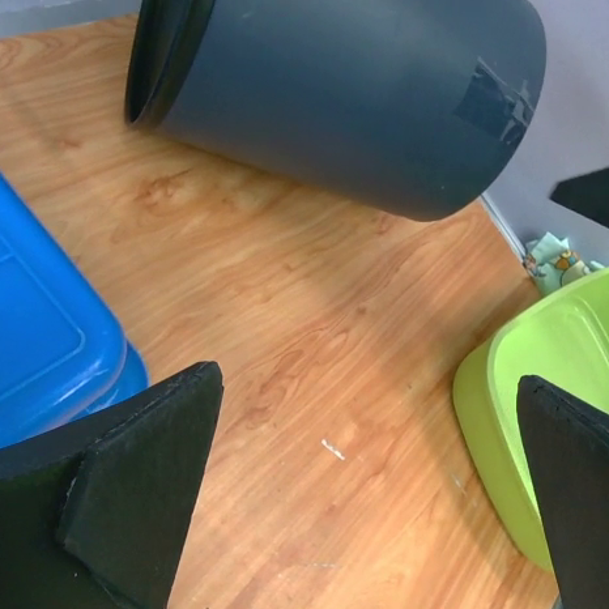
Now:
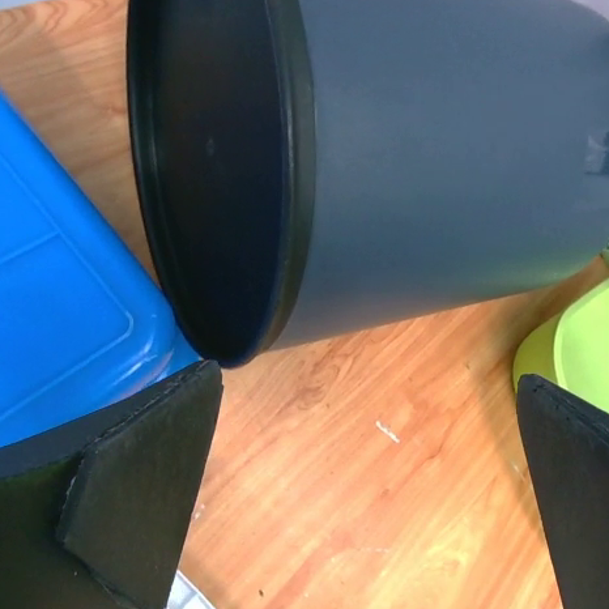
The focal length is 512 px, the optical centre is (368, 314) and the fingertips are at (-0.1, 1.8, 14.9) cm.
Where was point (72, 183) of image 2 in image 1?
[26, 209]
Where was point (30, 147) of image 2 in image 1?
out of view
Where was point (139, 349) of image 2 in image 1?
[89, 364]
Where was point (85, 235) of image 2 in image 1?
[39, 257]
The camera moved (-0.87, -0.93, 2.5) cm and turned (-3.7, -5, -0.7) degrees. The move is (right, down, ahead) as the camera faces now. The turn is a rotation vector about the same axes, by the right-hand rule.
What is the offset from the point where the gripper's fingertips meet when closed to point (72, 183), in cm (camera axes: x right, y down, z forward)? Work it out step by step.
In image 1: (26, 209)
Lens distortion: small, but there's too little parallax to triangulate reliably
Depth ≈ 22.8 cm
Right of the camera ≈ -13.4 cm
Down from the camera ≈ -5.9 cm
From the fingertips = (right, down, depth) - fingertips = (-13.4, -5.9, 22.8) - (-0.1, 1.8, 14.9) = (-13.3, -7.7, 7.9) cm
Between the fingers? no
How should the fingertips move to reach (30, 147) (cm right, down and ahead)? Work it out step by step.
In image 1: out of view, so can't triangulate
Depth ≈ 21.9 cm
Right of the camera ≈ -14.7 cm
Down from the camera ≈ -7.3 cm
From the fingertips = (right, down, depth) - fingertips = (-14.7, -7.3, 21.9) - (-0.1, 1.8, 14.9) = (-14.6, -9.1, 7.0) cm
Between the fingers? no
